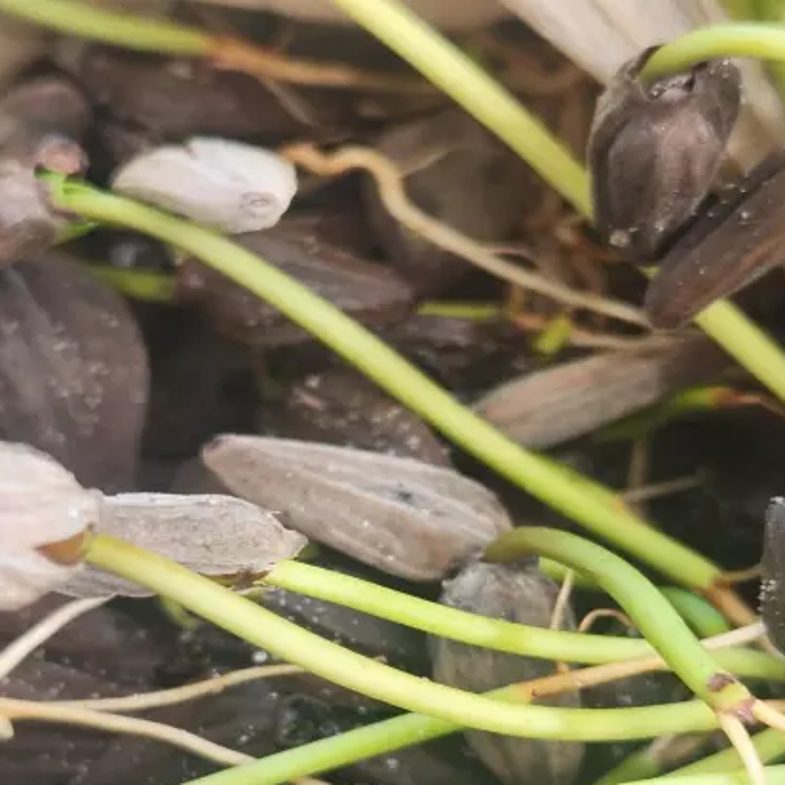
### What is the distance between the camera and the gray seed husk @ (362, 500)?
Roughly 5.6 cm

### Looking at this photo, what's the depth of the bent stem @ (402, 382)?
Roughly 5.6 cm

### From where this photo was taken, how far away is the surface at (438, 403)?
Roughly 5.7 cm

